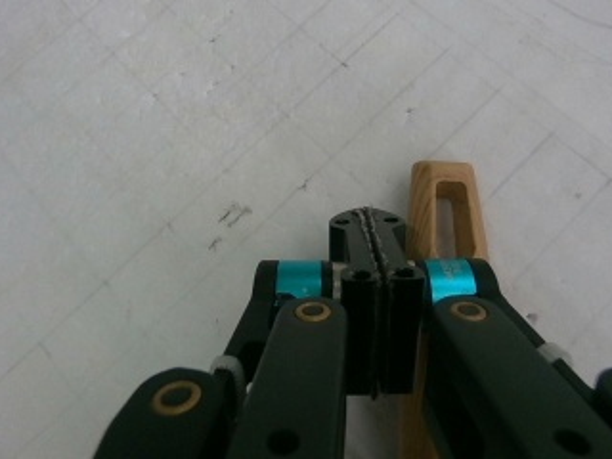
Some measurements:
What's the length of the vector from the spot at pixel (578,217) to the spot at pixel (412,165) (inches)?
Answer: roughly 1.8 in
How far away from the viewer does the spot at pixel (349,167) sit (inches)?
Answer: roughly 4.6 in
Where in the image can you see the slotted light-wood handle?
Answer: (450,203)
